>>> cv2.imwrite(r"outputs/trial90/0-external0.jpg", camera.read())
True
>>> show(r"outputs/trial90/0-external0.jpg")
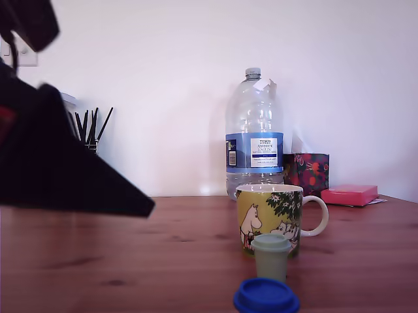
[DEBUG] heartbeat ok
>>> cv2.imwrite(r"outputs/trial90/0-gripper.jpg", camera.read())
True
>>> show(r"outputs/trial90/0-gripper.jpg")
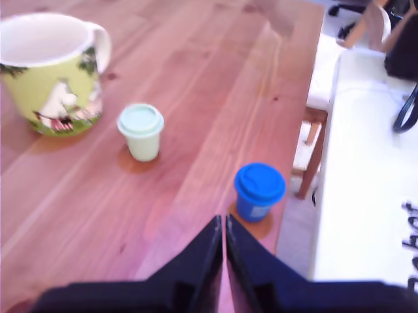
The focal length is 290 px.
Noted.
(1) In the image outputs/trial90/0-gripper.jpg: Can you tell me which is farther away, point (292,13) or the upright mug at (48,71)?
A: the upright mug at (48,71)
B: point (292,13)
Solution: B
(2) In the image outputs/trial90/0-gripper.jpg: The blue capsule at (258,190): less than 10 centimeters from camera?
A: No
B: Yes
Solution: A
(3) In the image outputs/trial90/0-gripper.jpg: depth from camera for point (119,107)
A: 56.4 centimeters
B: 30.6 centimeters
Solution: B
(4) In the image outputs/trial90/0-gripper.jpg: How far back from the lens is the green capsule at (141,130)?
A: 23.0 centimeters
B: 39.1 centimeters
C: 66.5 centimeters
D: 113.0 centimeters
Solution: A
